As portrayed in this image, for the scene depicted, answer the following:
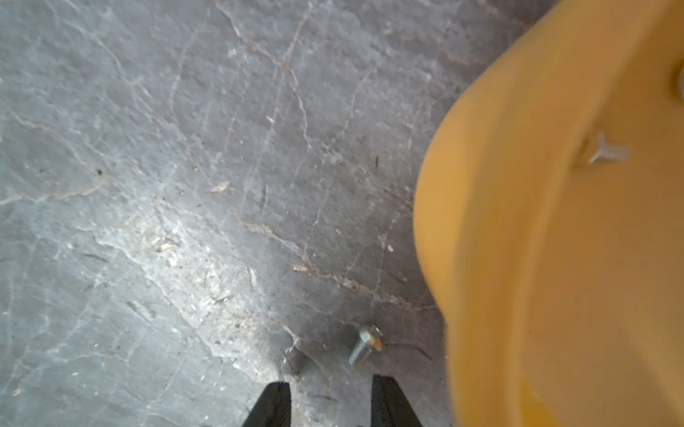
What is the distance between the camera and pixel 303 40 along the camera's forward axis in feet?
0.28

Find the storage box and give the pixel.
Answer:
[518, 248]

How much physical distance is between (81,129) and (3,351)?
7.7cm

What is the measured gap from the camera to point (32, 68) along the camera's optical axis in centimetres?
8.4

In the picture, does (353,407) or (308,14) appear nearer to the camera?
(308,14)

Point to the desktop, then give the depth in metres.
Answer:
(86, 201), 0.090 metres

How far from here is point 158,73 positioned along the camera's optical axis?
0.281 feet

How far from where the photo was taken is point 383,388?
0.09 meters

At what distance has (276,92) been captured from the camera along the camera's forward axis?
8.8 centimetres

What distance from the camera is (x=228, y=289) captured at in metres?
0.10

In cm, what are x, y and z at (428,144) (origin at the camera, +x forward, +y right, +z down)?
(9.2, 2.5, -1.8)

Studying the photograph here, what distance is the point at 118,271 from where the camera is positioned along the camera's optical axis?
0.10 meters

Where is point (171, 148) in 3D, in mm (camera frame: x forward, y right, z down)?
(89, -50, -17)

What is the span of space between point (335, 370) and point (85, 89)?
0.358 ft

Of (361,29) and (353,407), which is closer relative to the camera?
(361,29)

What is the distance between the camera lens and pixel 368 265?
97 mm

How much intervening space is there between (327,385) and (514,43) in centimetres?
11.2
